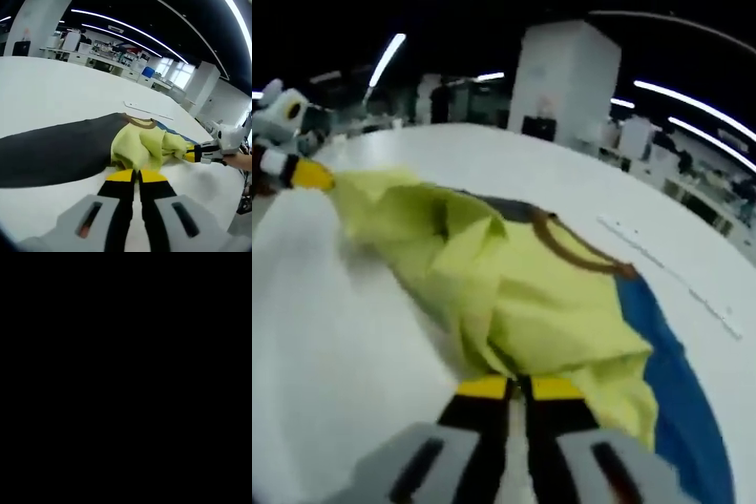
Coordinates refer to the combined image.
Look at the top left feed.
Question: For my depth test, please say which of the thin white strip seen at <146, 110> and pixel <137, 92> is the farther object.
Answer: pixel <137, 92>

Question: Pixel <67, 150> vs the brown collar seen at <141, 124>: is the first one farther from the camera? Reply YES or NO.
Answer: NO

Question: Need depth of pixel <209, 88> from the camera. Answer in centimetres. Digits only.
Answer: 350.3

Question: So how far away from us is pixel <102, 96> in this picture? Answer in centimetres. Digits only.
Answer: 44.1

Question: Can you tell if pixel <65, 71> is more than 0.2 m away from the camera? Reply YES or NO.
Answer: YES

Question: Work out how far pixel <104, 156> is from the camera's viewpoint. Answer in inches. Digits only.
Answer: 7.9

